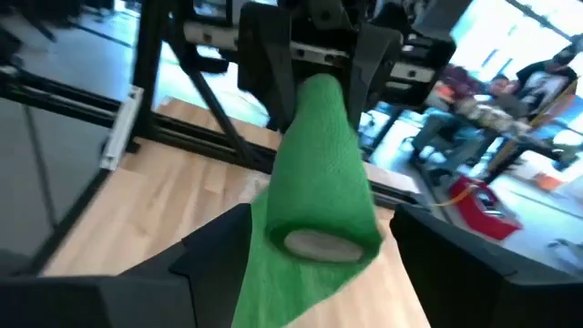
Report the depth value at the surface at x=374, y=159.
266.3cm from the camera.
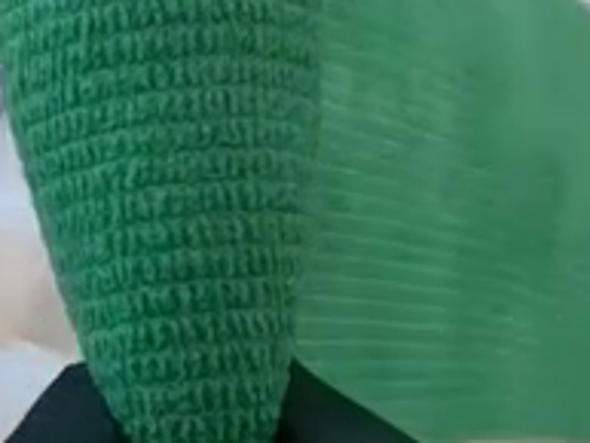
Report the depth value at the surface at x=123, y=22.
8.6cm from the camera.
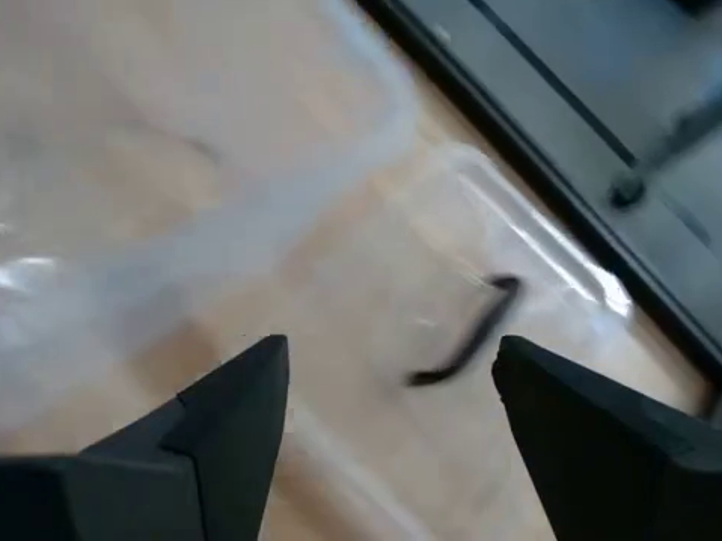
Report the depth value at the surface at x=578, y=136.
182.4cm from the camera.
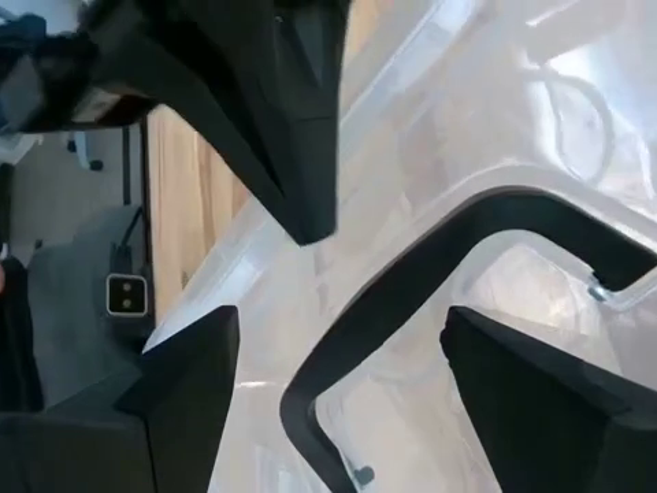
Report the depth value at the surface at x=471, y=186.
27.3cm from the camera.
